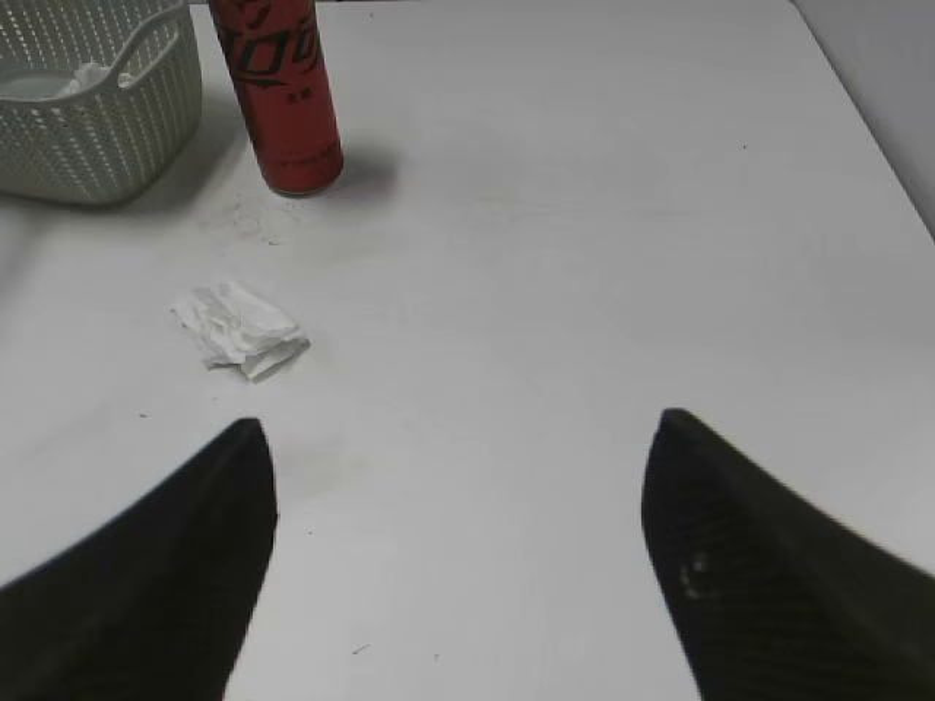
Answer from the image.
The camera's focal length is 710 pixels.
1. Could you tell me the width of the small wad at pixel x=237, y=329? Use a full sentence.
The small wad at pixel x=237, y=329 is approximately 1.7 inches in width.
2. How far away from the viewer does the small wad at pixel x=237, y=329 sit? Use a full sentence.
From where the picture was taken, the small wad at pixel x=237, y=329 is about 14.9 inches away.
